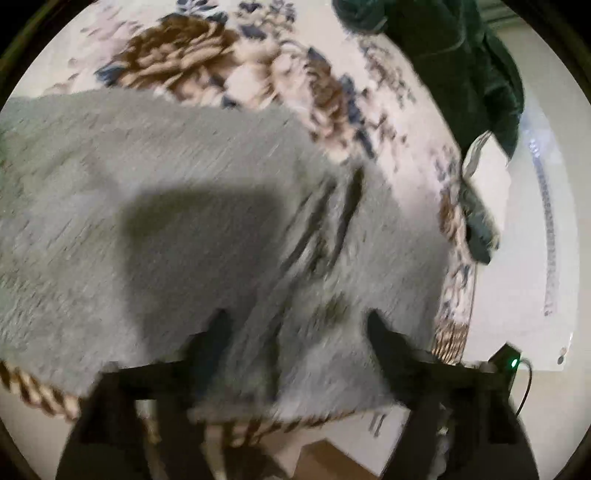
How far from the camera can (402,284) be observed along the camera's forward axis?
31.3cm

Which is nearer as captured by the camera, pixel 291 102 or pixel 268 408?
pixel 268 408

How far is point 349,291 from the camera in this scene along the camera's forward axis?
254 millimetres

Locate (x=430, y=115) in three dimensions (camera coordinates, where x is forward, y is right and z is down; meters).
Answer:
(0.454, 0.359, -0.360)

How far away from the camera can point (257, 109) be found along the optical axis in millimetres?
202

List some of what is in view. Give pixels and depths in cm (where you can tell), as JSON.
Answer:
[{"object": "flowered blanket", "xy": [229, 70], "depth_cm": 18.4}, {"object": "grey fluffy pants", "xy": [177, 192], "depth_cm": 15.8}, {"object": "dark green garment", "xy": [461, 62]}]

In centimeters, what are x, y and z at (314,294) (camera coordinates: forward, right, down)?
(22.8, 1.7, 4.7)

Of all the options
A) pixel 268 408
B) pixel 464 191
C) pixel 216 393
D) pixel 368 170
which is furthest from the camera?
pixel 464 191

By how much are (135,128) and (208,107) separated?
0.072m

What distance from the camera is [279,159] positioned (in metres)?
0.211

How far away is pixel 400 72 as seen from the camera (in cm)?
39.3

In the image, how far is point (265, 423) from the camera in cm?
19.9

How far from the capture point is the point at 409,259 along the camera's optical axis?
324 millimetres

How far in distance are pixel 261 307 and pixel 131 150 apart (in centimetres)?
17.9

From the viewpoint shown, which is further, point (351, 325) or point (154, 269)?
point (351, 325)

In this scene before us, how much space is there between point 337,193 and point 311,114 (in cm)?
10.7

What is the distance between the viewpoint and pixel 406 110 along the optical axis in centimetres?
37.9

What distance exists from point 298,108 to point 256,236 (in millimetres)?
166
